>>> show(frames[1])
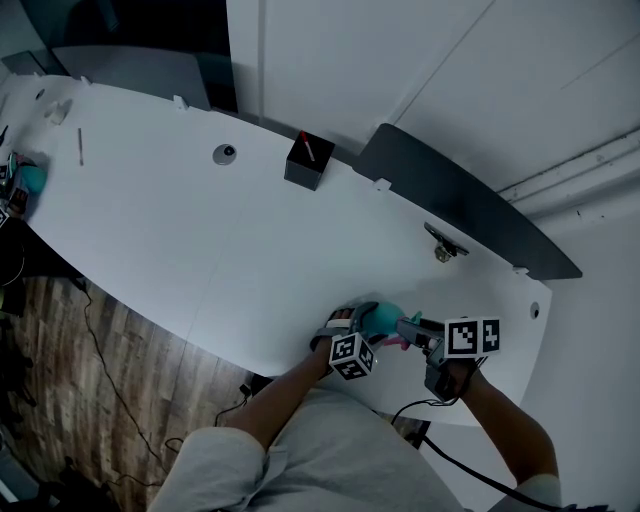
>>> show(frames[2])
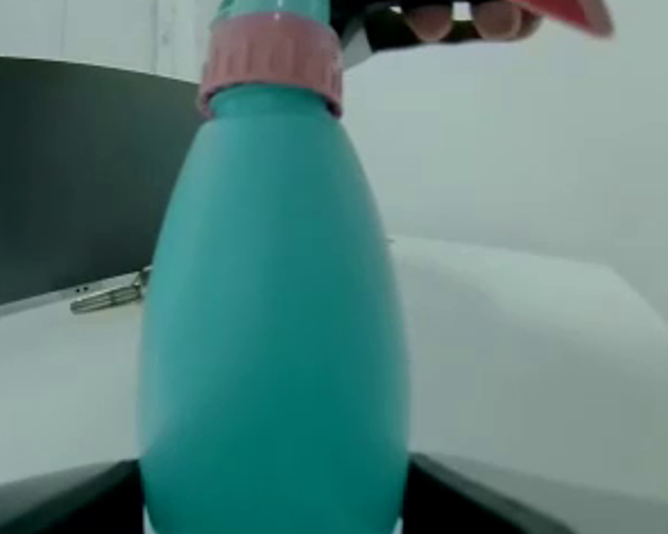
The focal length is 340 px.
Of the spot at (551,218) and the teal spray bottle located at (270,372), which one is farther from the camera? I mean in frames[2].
spot at (551,218)
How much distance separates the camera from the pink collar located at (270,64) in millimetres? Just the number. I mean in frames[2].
60
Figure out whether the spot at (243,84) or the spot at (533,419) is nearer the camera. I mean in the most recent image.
spot at (243,84)
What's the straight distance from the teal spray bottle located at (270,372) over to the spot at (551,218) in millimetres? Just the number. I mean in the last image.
763
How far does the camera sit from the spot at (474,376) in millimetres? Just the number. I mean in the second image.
219
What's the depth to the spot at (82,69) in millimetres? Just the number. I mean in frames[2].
258
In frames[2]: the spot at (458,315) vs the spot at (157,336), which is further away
spot at (458,315)
